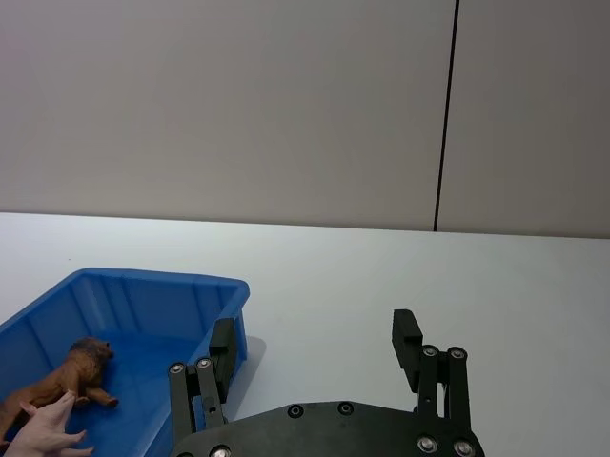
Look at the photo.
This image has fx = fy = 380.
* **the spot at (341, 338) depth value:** 35.5 centimetres
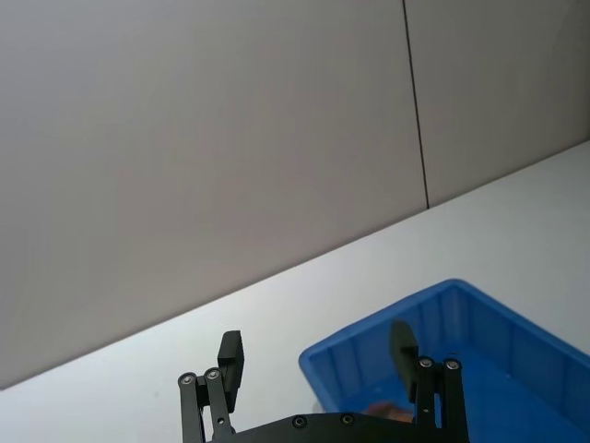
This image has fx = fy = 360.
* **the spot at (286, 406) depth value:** 35.0 centimetres
